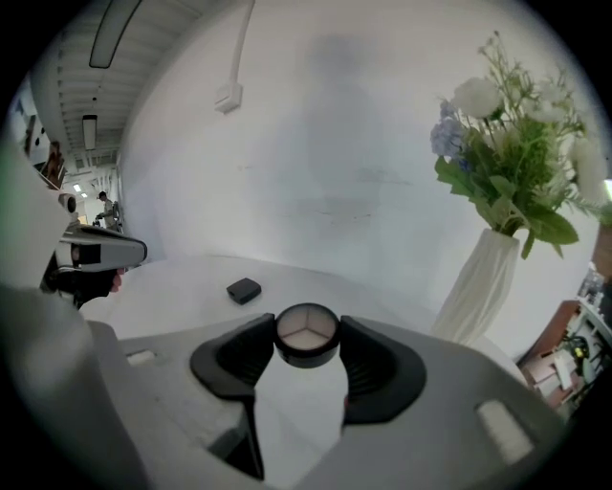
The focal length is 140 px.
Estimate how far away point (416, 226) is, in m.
0.301
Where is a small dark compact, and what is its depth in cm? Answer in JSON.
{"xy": [244, 290], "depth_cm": 31.3}
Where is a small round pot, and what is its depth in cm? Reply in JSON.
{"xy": [306, 332], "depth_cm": 9.2}
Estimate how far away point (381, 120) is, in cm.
25.2
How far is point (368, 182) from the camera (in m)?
0.312
